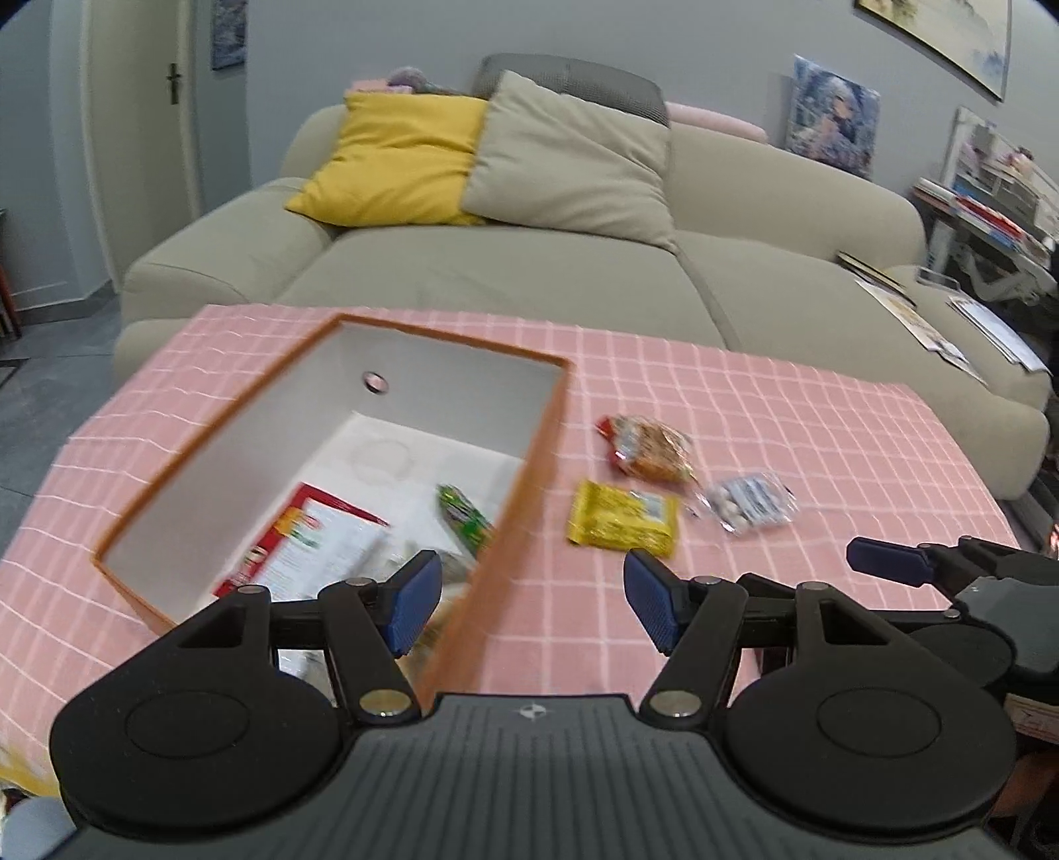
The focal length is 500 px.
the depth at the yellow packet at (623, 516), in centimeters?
It's about 38.6 centimeters away.
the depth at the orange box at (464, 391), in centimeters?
It's about 41.2 centimeters away.
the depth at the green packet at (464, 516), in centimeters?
It's about 36.0 centimeters away.
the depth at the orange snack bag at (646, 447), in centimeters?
It's about 42.5 centimeters away.
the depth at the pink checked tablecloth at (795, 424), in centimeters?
It's about 52.2 centimeters away.
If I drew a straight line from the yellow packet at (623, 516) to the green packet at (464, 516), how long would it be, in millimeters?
I get 125 millimeters.
